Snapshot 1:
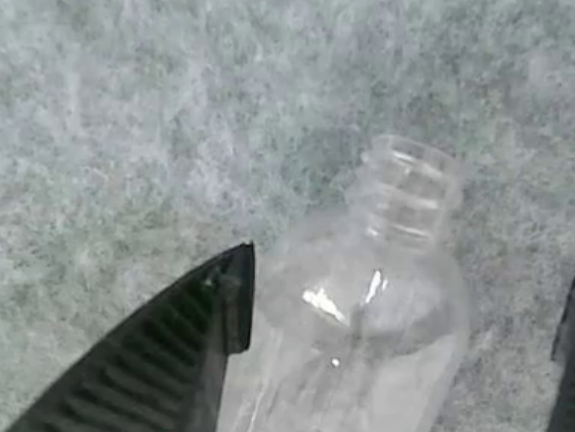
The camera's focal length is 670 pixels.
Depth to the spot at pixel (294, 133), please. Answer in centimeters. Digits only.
14.0
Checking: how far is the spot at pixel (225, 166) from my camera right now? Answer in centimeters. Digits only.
14.3
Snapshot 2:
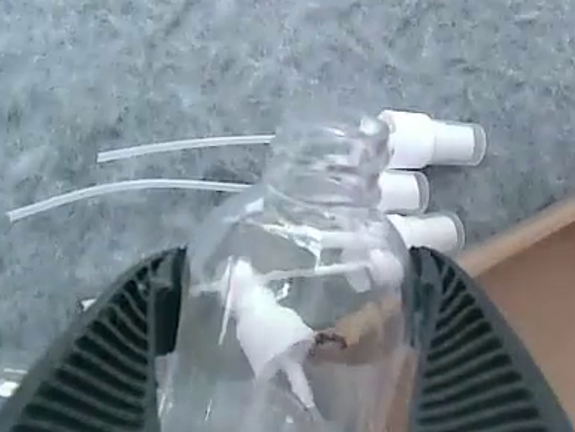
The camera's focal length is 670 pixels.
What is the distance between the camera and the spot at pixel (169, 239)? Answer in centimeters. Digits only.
24.4
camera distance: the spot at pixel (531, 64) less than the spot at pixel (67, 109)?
No.
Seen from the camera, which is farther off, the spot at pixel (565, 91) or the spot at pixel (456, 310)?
spot at pixel (565, 91)
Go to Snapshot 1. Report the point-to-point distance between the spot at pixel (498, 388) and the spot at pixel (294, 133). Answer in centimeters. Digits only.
8.2
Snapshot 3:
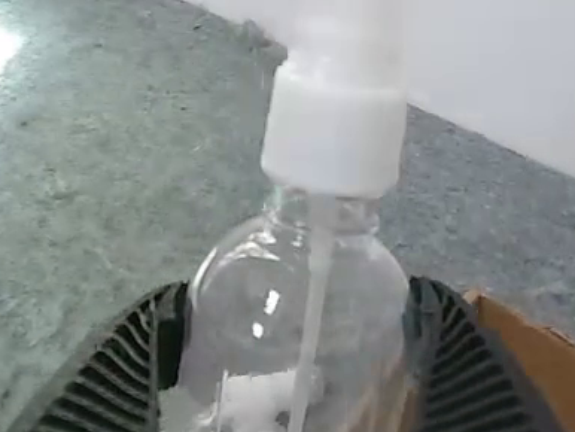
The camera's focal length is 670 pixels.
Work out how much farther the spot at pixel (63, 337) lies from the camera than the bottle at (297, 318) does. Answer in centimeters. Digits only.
22.0
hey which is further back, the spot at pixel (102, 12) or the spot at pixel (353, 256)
spot at pixel (102, 12)
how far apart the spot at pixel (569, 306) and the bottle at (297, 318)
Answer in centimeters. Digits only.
36.3
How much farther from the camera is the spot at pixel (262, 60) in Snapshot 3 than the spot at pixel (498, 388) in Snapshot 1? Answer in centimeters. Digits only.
38.5
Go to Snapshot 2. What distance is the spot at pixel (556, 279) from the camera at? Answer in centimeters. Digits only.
28.0
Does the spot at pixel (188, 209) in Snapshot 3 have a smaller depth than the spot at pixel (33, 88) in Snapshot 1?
No.
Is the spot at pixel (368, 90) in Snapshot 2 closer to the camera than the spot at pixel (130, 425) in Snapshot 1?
No.
